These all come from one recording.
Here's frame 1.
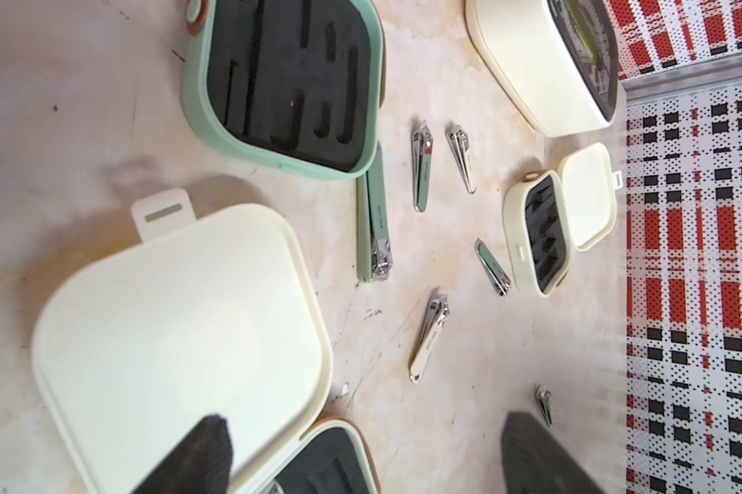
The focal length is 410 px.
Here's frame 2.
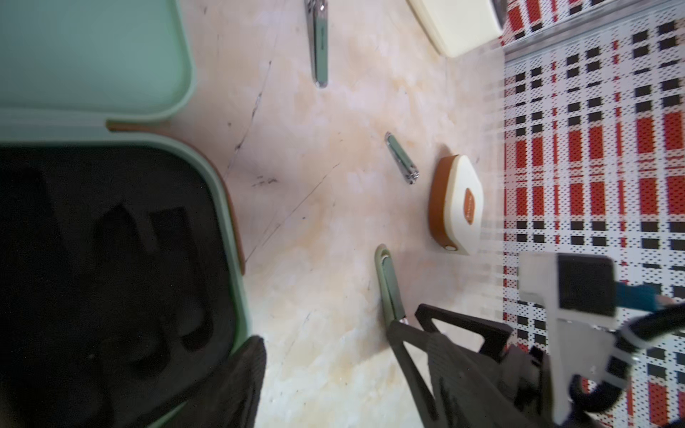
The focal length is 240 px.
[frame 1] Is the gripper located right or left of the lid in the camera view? right
